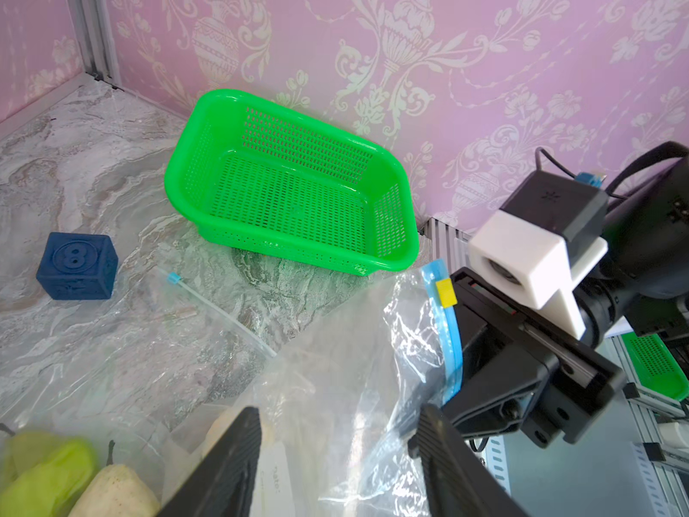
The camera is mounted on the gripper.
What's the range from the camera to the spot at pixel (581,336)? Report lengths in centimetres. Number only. 18
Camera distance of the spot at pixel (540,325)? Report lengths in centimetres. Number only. 17
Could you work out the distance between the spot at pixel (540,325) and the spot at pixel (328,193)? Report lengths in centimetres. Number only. 47
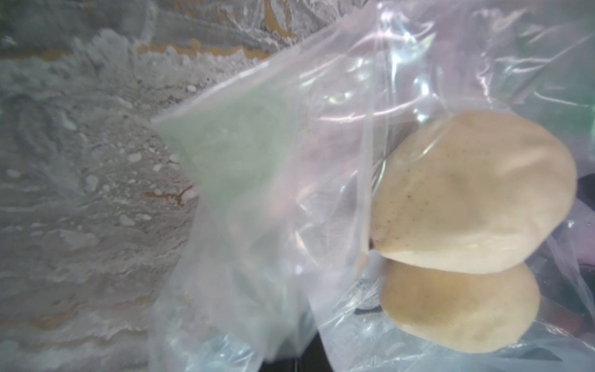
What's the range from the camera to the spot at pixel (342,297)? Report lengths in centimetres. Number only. 16
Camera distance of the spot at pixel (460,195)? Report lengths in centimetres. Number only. 9
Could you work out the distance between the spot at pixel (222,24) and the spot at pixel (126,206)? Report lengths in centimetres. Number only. 7
